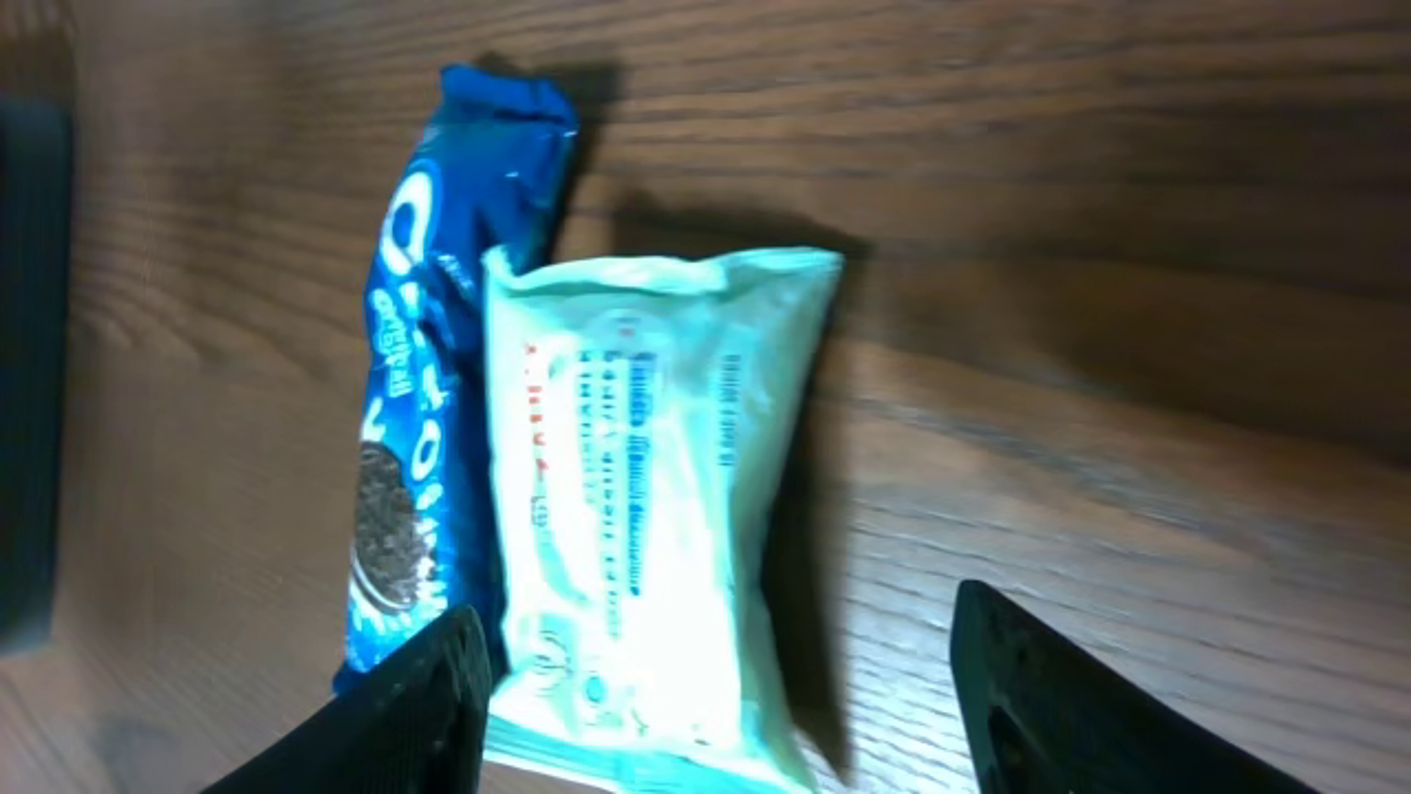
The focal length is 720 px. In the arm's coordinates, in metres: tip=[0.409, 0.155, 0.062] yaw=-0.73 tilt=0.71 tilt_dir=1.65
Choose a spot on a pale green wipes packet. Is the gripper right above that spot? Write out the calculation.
Pale green wipes packet: pixel (649, 349)
Spot straight below the gripper: (873, 565)
Error right in the image: about -0.033 m
Error up in the image: about 0.046 m
Image right, in the arm's axes = (cos(yaw), sin(yaw)) = (cos(-0.73), sin(-0.73)) = (0.745, -0.667)
Image up, in the arm's axes = (-sin(yaw), cos(yaw)) = (0.667, 0.745)
Move = error right * image right + error up * image up = -0.033 * (0.745, -0.667) + 0.046 * (0.667, 0.745) = (0.006, 0.056) m
Target = tip + move = (0.409, 0.155) + (0.006, 0.056) = (0.415, 0.211) m
Distance to move = sqrt(0.006^2 + 0.056^2) = 0.056 m
Lined up (within 0.02 m)? 0.056 >= 0.02, so no
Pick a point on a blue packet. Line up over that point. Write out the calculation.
Blue packet: pixel (481, 179)
Spot straight below the gripper: (873, 565)
Error right in the image: about -0.092 m
Error up in the image: about 0.092 m
Image right, in the arm's axes = (cos(yaw), sin(yaw)) = (cos(-0.73), sin(-0.73)) = (0.745, -0.667)
Image up, in the arm's axes = (-sin(yaw), cos(yaw)) = (0.667, 0.745)
Move = error right * image right + error up * image up = -0.092 * (0.745, -0.667) + 0.092 * (0.667, 0.745) = (-0.007, 0.130) m
Target = tip + move = (0.409, 0.155) + (-0.007, 0.130) = (0.402, 0.285) m
Distance to move = sqrt((-0.007)^2 + 0.130^2) = 0.130 m
Lined up to begin with (within 0.02 m)? 0.130 >= 0.02, so no
